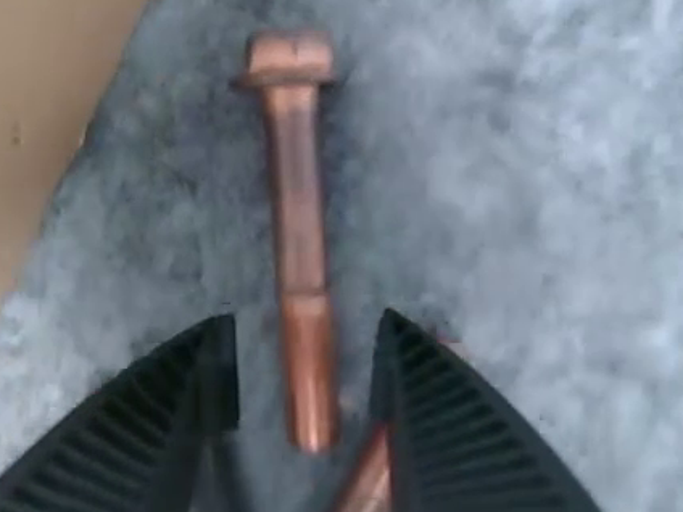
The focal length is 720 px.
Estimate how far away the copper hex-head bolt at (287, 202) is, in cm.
12.8
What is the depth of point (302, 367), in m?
0.129
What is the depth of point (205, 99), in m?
0.141
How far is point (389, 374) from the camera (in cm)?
11.5
